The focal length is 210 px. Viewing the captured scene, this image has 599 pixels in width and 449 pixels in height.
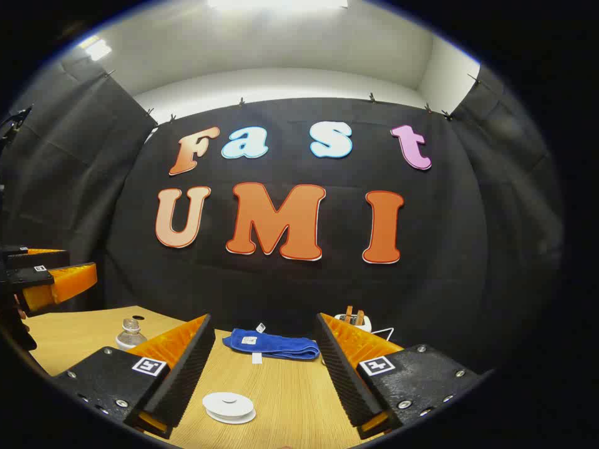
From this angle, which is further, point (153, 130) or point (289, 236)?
point (153, 130)

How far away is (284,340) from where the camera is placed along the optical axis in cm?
61.7

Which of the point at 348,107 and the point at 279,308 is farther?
the point at 348,107

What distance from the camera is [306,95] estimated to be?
1.04 m

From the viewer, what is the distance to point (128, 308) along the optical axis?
1.968 ft

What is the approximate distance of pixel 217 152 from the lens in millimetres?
878

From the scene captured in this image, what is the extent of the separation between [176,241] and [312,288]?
611 mm

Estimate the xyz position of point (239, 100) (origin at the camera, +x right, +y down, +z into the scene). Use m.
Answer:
(-0.356, -0.974, 1.076)

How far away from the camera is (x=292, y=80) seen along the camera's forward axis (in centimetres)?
107.9

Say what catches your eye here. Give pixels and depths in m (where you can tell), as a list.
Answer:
- folded blue cloth (272, 344): 0.573 m
- bottle (130, 333)

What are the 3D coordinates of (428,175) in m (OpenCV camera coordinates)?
(0.596, -0.248, 0.747)

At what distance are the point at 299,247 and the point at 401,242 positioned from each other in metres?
0.39

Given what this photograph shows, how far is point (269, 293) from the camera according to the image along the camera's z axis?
27.82 inches

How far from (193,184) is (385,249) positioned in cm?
88.4

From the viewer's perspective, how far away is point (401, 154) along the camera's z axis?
2.593 feet

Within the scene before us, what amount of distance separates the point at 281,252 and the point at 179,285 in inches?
18.51

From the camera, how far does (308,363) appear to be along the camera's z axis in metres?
0.49

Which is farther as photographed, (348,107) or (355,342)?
(348,107)
